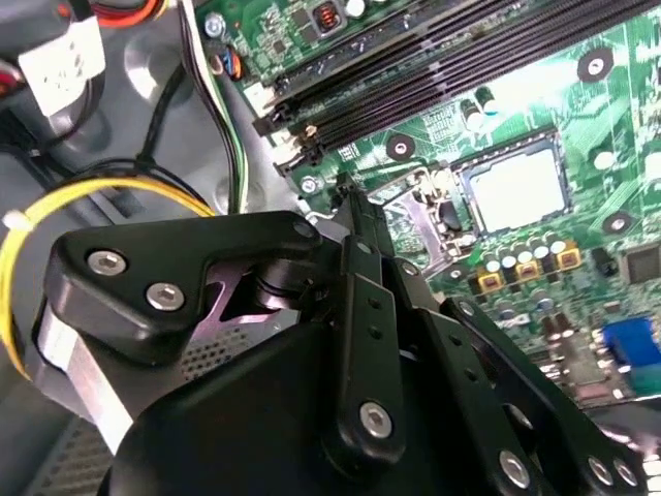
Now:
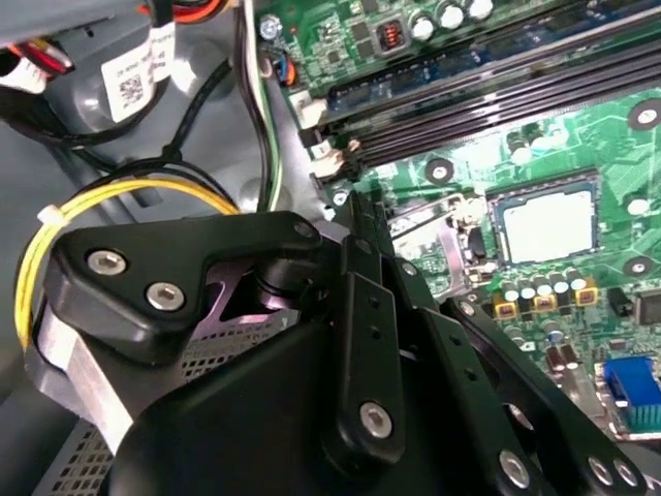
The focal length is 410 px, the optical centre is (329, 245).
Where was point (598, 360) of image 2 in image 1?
[595, 325]
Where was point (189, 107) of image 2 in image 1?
[154, 114]
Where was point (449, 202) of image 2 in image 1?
[415, 176]
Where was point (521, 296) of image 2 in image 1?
[502, 265]
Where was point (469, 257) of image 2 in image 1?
[443, 231]
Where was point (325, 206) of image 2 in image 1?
[298, 196]
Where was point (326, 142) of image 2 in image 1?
[286, 130]
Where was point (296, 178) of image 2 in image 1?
[265, 172]
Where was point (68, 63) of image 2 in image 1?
[17, 75]
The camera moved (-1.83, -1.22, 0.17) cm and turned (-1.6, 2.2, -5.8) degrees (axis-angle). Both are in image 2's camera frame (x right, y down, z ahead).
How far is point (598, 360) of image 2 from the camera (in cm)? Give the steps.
Same point in image 1: (595, 325)
Lens distortion: small
With the camera's turn undone = (595, 325) rotated by (1.6, -2.2, 5.8) degrees = (563, 336)
Parallax in x = 563 - 598 = -35 px
Pixels from centre = 563 - 329 = 234 px
Depth = (focal length · move right - pixels from centre · move ahead) / parallax = (410 · (-1.83) - 234 · 0.17) / (-35) = (-750.3 - 39.78) / (-35) = -790.08 / (-35) = 22.6 cm
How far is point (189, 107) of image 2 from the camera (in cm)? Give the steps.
Same point in image 1: (154, 114)
Lens distortion: small
With the camera's turn undone = (154, 114) rotated by (1.6, -2.2, 5.8) degrees = (148, 81)
Parallax in x = 148 - 189 = -41 px
Pixels from centre = 148 - 329 = -181 px
Depth = (focal length · move right - pixels from centre · move ahead) / parallax = (410 · (-1.83) - (-181) · 0.17) / (-41) = (-750.3 - (-30.77)) / (-41) = -719.53 / (-41) = 17.5 cm
